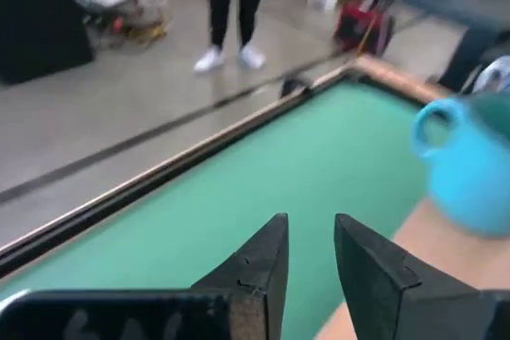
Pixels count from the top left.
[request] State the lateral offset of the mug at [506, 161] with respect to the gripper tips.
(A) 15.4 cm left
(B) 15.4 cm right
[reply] (B) 15.4 cm right
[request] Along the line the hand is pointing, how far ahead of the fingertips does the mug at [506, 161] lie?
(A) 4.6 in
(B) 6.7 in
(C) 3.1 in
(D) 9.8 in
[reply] (A) 4.6 in
